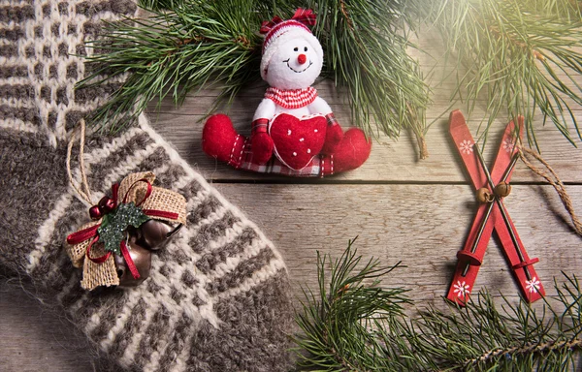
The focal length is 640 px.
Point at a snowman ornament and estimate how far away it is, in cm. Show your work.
Pixel: (289, 113)
Opposite edges: (287, 173), (299, 9)
Size in the image = sqrt((299 - 287)^2 + (173 - 9)^2) = 164 px
Actual size: about 10.3 cm
Depth = focal length * actual size / size in the image = 640 * 10.3 / 164 = 40.2 cm
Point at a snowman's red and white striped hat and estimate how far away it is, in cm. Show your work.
Pixel: (287, 34)
Opposite edges: (263, 49), (314, 17)
Size in the image = sqrt((314 - 263)^2 + (49 - 17)^2) = 60 px
Actual size: about 3.7 cm
Depth = focal length * actual size / size in the image = 640 * 3.7 / 60 = 39.5 cm
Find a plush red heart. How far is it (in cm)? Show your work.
Pixel: (297, 139)
Opposite edges: (274, 149), (326, 125)
Size in the image = sqrt((326 - 274)^2 + (149 - 125)^2) = 57 px
Actual size: about 3.5 cm
Depth = focal length * actual size / size in the image = 640 * 3.5 / 57 = 39.3 cm
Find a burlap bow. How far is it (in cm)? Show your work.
Pixel: (90, 232)
Opposite edges: (80, 285), (162, 188)
Size in the image = sqrt((162 - 80)^2 + (285 - 188)^2) = 127 px
Actual size: about 7.3 cm
Depth = focal length * actual size / size in the image = 640 * 7.3 / 127 = 36.8 cm
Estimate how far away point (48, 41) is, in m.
0.41
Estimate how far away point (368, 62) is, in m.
0.40
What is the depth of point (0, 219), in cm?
40.0
